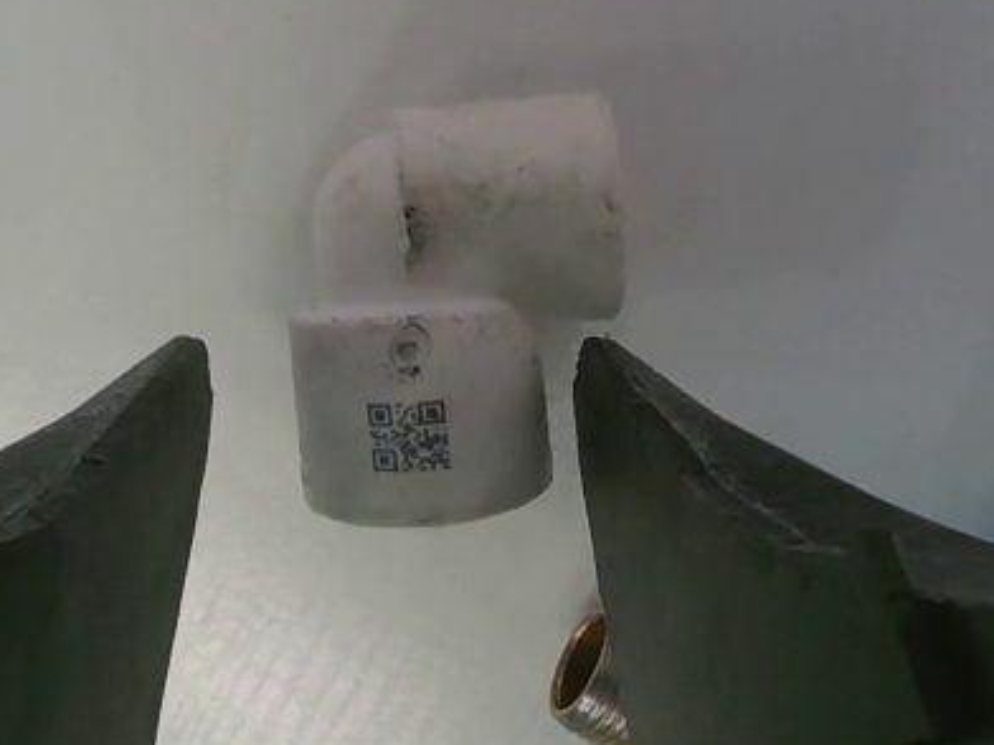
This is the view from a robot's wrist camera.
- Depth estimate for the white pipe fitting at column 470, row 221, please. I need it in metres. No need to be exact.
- The white pipe fitting at column 470, row 221 is at a depth of 0.13 m.
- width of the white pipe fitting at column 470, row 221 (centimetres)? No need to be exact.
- A grasp on the white pipe fitting at column 470, row 221 requires a jaw opening of about 4 cm.
